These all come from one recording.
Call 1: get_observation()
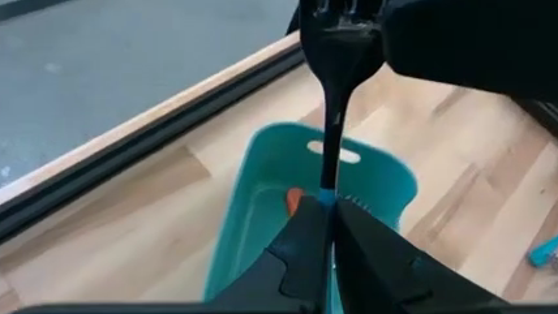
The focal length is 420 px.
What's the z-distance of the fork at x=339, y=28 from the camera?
9.5 cm

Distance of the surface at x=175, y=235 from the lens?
35.9 cm

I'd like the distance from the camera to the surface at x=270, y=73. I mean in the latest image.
45.9 cm

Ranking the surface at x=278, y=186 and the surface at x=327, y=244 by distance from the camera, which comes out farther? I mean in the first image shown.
the surface at x=278, y=186

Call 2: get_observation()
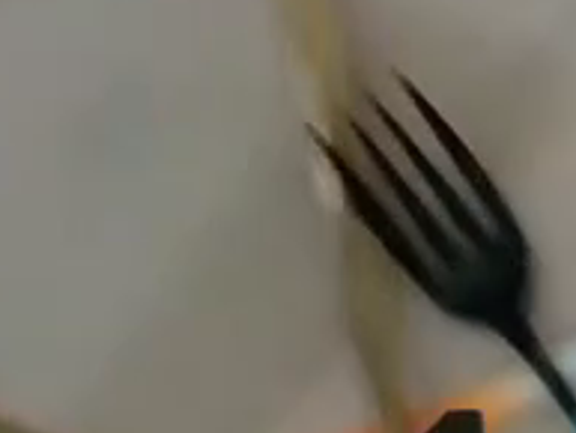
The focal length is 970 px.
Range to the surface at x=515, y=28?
17.0 cm

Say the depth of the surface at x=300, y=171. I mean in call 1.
39.2 cm

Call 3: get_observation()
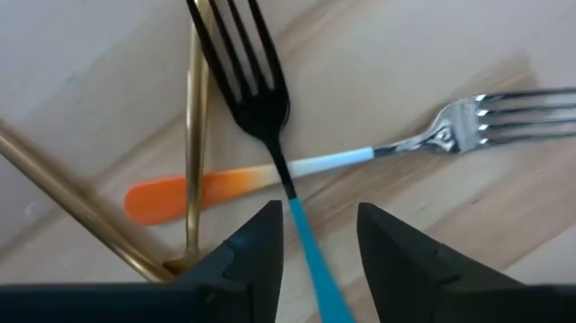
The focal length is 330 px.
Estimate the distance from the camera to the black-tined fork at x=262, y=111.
11.8 cm

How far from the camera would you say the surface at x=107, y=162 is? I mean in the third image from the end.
35.7 cm

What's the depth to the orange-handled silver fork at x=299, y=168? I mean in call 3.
12.6 cm

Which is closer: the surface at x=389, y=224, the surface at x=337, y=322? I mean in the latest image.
the surface at x=389, y=224

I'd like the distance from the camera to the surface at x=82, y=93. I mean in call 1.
137.7 cm

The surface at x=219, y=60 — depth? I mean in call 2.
17.5 cm

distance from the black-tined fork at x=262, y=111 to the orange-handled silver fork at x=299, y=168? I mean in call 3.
2.6 cm

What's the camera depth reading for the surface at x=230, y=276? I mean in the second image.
18.3 cm

